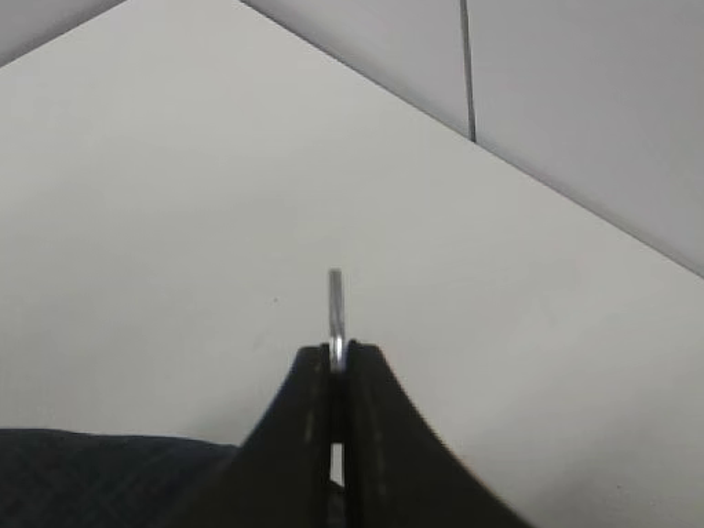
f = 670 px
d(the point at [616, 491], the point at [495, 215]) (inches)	6.4
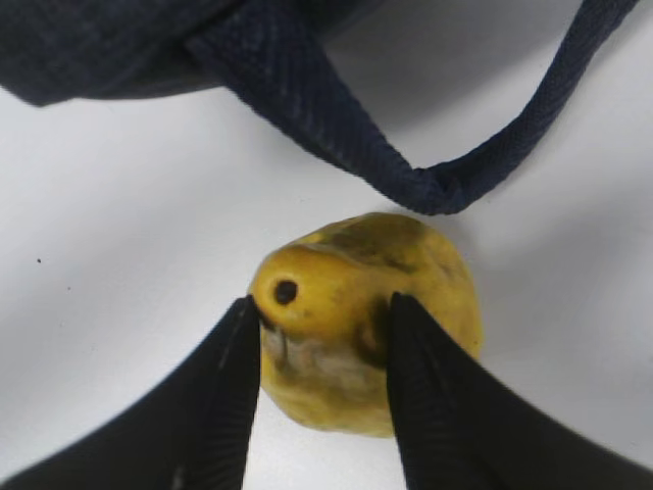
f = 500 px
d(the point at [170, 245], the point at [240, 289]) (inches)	1.5
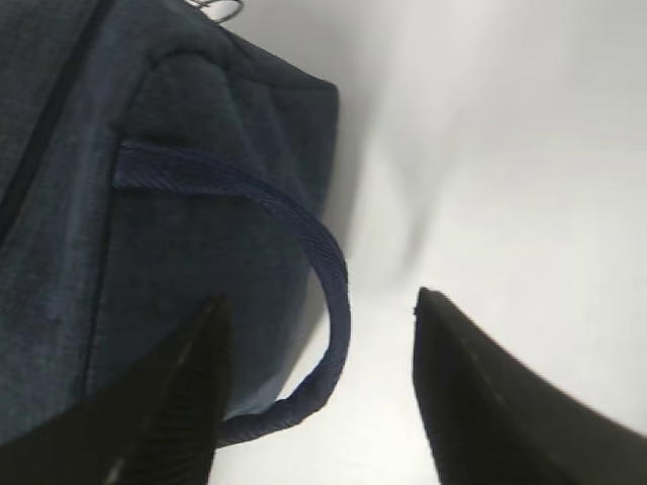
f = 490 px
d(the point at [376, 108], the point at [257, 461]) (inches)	10.6
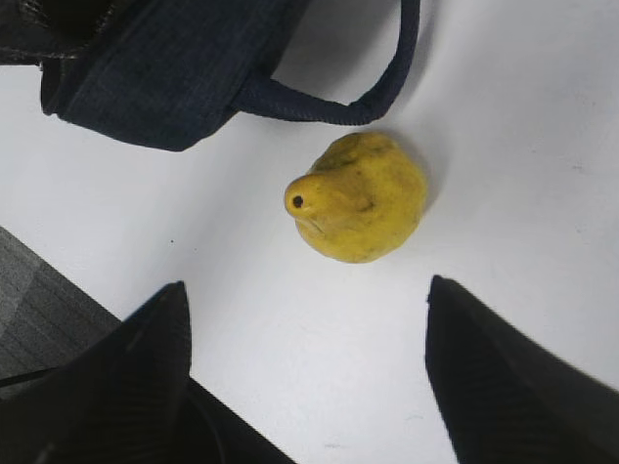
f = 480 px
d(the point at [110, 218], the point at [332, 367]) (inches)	7.7
